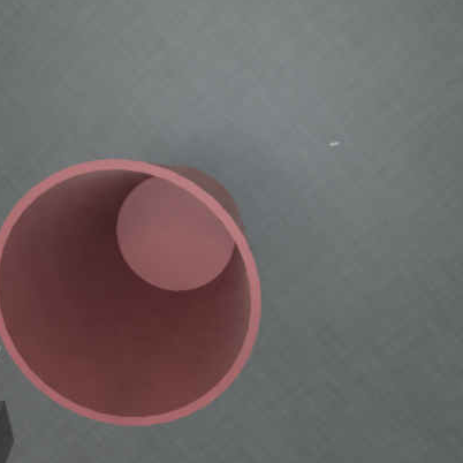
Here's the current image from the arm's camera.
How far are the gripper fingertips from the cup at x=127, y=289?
15.8 centimeters.
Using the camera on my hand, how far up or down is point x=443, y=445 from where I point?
14.0 centimeters down.
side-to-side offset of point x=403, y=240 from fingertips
7.4 centimeters to the right.
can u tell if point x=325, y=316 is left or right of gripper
Right.
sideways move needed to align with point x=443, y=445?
9.8 centimeters to the right.
